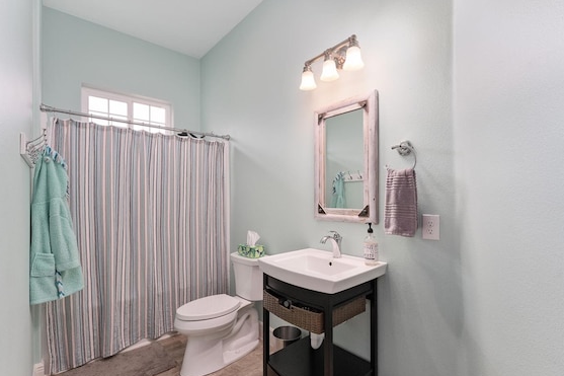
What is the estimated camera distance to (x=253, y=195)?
2.66 meters

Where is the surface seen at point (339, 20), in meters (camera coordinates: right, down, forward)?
(0.39, -1.11, 1.88)

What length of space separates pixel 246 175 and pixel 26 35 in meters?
1.73

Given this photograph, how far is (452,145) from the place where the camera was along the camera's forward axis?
134 centimetres

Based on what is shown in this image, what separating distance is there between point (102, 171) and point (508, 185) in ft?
8.70

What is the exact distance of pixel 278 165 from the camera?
93.7 inches

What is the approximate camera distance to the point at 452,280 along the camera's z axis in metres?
1.31

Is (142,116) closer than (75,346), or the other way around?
(75,346)

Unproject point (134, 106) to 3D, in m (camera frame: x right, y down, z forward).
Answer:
(-1.62, -0.89, 3.12)

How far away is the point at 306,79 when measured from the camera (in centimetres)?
195

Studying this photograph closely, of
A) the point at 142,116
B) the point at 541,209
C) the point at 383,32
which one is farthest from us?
the point at 142,116

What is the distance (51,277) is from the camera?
5.47ft

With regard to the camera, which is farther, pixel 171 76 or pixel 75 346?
pixel 171 76

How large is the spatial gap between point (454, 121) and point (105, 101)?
10.4 ft

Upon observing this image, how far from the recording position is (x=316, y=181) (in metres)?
2.00

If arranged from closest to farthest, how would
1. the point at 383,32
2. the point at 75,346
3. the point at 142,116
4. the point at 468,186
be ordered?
the point at 468,186 < the point at 383,32 < the point at 75,346 < the point at 142,116

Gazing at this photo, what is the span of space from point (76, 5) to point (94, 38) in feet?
0.94

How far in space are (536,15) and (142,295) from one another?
9.95ft

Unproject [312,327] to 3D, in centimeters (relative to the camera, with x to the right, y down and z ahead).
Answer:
(15, 70, 136)

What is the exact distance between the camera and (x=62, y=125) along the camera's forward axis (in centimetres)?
211

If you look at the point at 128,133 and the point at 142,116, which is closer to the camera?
the point at 128,133

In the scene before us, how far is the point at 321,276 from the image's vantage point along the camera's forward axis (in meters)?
1.35

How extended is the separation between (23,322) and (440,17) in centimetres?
253
